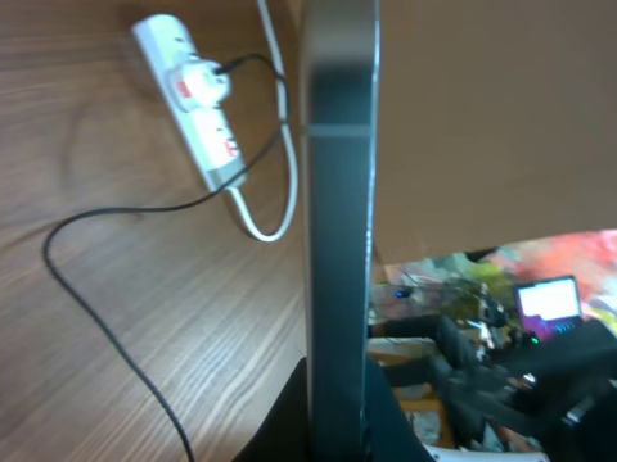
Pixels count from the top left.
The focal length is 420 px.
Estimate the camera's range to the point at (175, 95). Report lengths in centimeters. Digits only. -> 46.5
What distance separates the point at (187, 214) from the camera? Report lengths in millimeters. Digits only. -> 482
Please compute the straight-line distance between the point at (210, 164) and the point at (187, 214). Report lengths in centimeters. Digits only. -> 6.8
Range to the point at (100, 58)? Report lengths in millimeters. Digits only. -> 420
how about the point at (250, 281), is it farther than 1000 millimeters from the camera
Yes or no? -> No.
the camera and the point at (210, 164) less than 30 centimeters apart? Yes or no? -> No.
